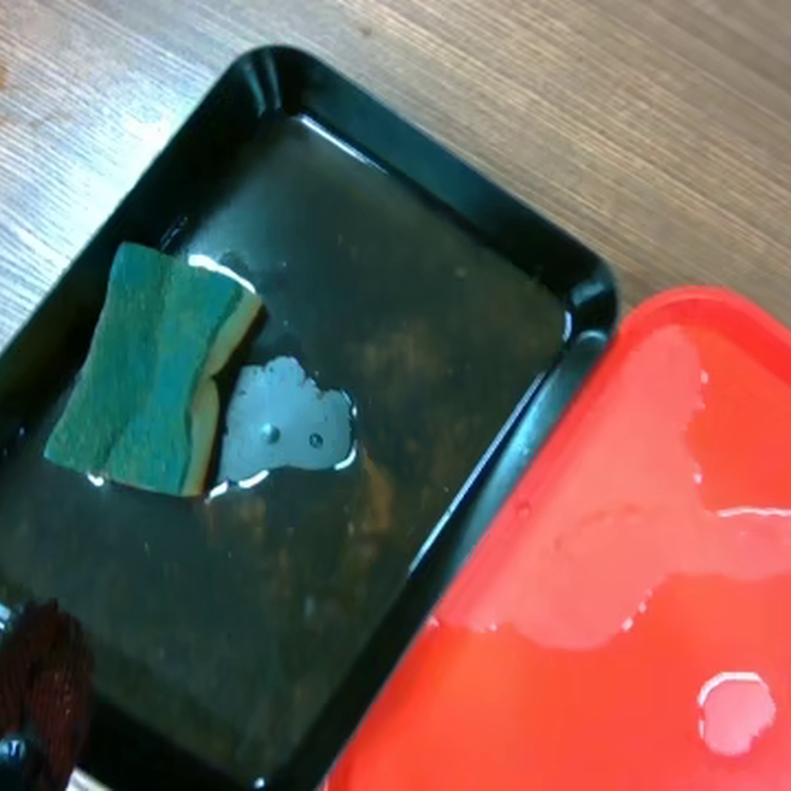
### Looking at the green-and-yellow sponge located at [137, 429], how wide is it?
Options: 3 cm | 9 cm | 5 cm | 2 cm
5 cm

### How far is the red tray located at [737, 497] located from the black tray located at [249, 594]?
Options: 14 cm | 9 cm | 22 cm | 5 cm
22 cm

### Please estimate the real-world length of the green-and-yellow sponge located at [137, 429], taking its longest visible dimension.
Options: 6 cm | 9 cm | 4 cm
9 cm

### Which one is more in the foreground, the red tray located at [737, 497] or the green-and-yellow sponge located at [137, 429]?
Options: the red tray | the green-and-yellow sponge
the green-and-yellow sponge

